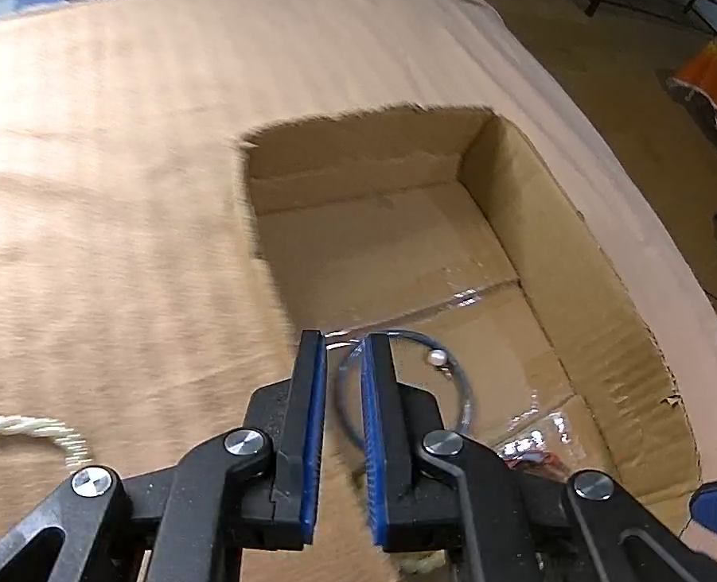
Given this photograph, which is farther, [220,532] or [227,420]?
[227,420]

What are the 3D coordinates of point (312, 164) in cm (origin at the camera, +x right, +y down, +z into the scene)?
(-2.5, -6.8, 25.8)

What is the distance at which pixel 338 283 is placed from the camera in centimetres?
26.1

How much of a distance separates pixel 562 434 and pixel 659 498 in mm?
73

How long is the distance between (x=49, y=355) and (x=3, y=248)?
2.76 inches

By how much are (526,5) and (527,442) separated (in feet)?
4.951

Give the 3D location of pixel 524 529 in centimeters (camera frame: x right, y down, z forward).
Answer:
(2.4, 3.6, 6.3)

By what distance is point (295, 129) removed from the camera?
0.229 meters

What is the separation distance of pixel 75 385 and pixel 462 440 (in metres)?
0.193

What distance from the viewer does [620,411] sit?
0.248 metres

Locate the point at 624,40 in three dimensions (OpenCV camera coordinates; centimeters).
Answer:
(98.2, -86.8, 141.8)

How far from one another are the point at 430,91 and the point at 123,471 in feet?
1.133

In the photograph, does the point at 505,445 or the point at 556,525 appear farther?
the point at 505,445

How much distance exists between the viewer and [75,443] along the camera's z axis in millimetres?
188

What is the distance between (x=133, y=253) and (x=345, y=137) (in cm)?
13.0

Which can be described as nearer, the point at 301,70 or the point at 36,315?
the point at 36,315

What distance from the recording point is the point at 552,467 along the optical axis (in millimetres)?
242

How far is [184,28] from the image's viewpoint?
12.87 inches

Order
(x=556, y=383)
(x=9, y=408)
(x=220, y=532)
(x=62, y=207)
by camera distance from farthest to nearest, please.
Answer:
(x=556, y=383), (x=62, y=207), (x=9, y=408), (x=220, y=532)

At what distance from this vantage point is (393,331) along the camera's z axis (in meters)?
0.256

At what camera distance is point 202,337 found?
233 mm

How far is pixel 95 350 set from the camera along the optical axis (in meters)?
0.213

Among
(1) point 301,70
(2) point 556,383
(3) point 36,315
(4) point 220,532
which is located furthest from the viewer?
(1) point 301,70
